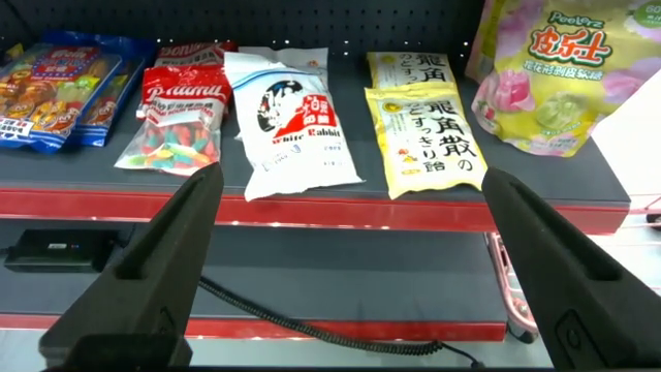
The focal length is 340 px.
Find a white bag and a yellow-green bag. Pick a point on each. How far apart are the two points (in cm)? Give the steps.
White bag: at (289, 120), depth ≈ 34.7 cm
Yellow-green bag: at (427, 129), depth ≈ 36.7 cm
Offset in the image plane ≈ 14.6 cm
Depth offset = 36.7 - 34.7 = 2.0 cm
Straight-line distance = √(offset in the image plane² + depth offset²) = √(14.6² + 2.0²) = 14.7 cm
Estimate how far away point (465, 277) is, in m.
0.606
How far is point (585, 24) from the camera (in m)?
0.299
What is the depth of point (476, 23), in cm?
43.8
